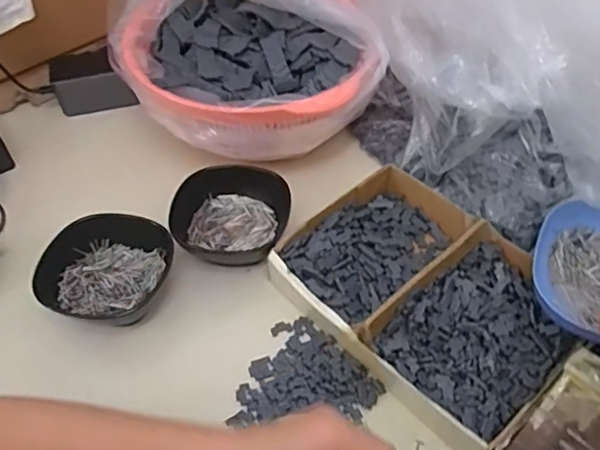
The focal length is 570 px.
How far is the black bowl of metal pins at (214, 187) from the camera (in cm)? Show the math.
Endpoints: (168, 213), (290, 213)
Physical size: about 11.7 cm
Apparent size = 290 - 168 = 122 px
Depth = focal length * physical size / apparent size = 570 * 11.7 / 122 = 54.7 cm
